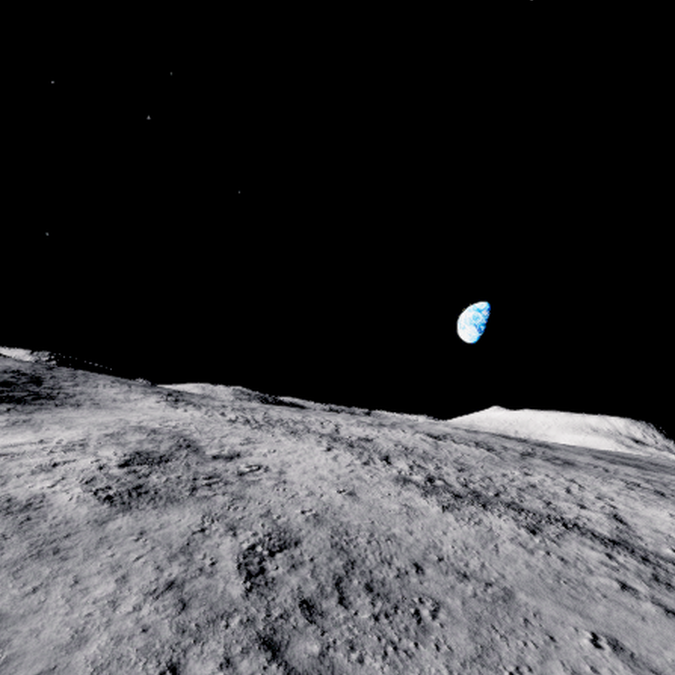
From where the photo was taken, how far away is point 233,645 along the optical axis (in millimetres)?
9509

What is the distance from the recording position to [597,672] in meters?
11.0

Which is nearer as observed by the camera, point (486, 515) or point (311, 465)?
point (486, 515)

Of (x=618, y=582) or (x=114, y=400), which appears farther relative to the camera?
(x=114, y=400)

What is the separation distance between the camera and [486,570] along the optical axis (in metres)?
16.0

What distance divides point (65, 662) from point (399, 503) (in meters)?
16.8

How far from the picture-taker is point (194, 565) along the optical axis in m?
12.8

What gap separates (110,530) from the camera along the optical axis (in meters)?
14.1

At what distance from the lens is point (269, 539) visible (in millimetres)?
15559

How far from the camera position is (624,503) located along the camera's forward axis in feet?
100

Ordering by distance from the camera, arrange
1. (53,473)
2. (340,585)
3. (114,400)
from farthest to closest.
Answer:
1. (114,400)
2. (53,473)
3. (340,585)

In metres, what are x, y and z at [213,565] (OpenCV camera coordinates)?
(-3.58, 6.64, 12.99)

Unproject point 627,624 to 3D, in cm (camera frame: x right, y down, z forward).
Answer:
(788, 803, 1362)

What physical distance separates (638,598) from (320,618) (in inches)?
421

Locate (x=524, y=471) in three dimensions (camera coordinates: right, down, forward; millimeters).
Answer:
(14270, 10828, 38614)

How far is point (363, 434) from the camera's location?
50715 mm

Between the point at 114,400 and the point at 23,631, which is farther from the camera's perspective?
the point at 114,400

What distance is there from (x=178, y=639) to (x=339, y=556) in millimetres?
6721

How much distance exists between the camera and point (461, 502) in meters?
24.8

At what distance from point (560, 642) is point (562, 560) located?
6558 mm

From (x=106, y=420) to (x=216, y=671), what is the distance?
36738mm

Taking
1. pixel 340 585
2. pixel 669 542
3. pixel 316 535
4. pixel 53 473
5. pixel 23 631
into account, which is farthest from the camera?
pixel 669 542

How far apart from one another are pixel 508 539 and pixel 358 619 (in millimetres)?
10341
